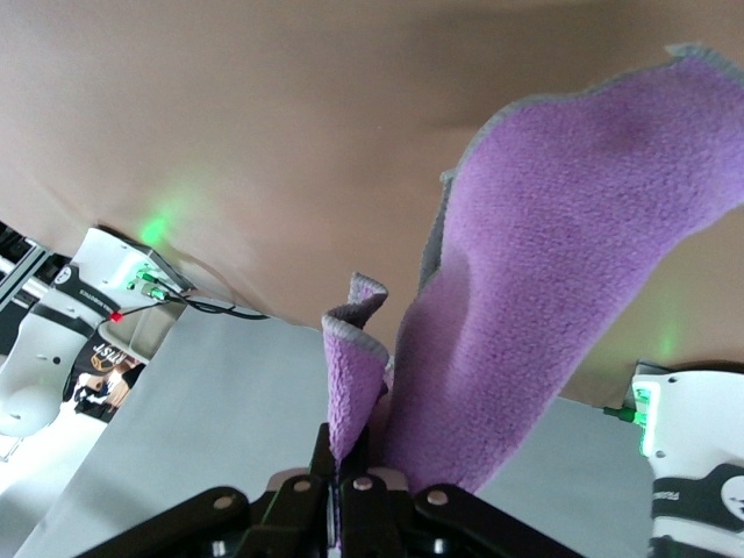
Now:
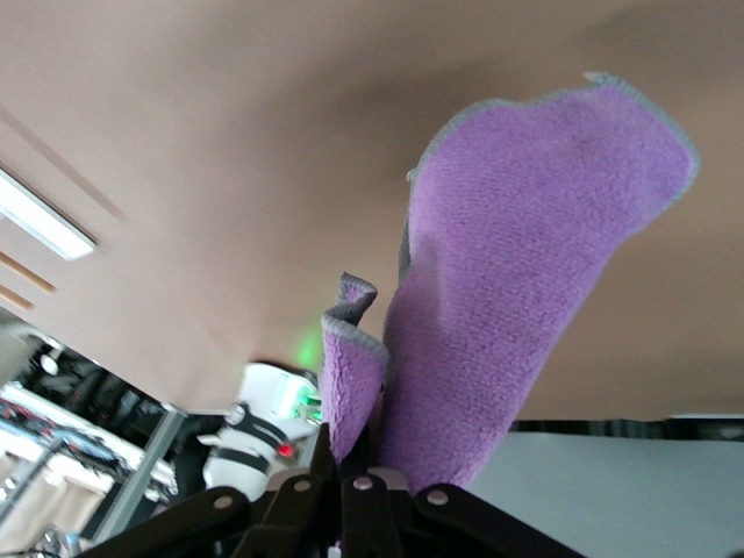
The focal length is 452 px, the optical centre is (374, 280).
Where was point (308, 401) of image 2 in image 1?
[145, 276]
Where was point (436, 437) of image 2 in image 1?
moved
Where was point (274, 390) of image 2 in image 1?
[111, 260]
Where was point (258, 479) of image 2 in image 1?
[74, 341]
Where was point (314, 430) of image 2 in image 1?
[153, 304]
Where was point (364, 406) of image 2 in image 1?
moved
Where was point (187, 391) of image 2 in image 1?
[44, 236]
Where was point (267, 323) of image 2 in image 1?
[97, 194]
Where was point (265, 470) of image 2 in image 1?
[88, 333]
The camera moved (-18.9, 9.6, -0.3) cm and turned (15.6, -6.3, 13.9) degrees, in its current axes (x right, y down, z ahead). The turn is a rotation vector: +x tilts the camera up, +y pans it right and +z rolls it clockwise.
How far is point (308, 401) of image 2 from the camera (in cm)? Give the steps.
Match in image 1: (145, 276)
Lens distortion: small
With the camera's turn undone = (145, 276) rotated by (-15.6, 6.3, -13.9) degrees = (215, 448)
Shift in x = 215 − 308 = -93 px
Pixels from centre = 215 − 374 = -159 px
Depth = (focal length × move right − pixels from centre × move ahead) ÷ shift = (452 × (-18.9) − (-159) × (-0.3)) ÷ (-93) = (-8542.8 − 47.7) ÷ (-93) = -8590.5 ÷ (-93) = 92.4 cm
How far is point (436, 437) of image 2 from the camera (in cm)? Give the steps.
Match in image 1: it moved, so can't triangulate
Estimated depth ≈ 14.9 cm
